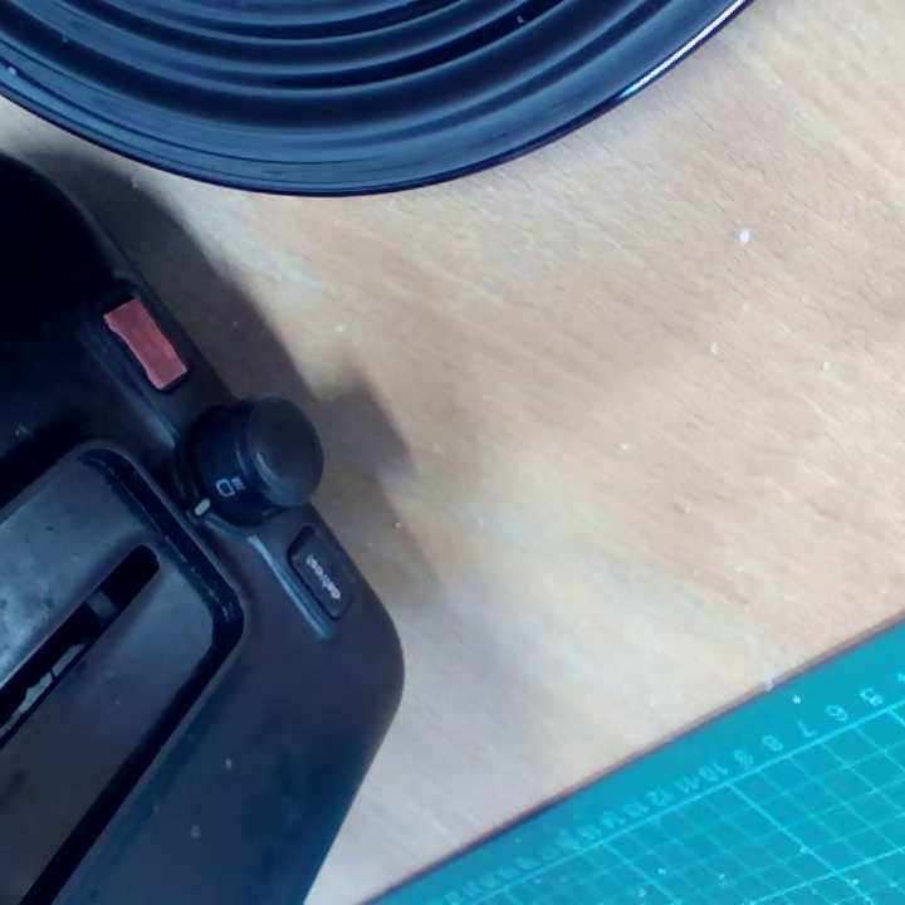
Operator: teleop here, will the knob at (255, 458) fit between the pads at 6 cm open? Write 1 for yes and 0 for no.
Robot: 1
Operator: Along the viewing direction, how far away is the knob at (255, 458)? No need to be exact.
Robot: 26 cm
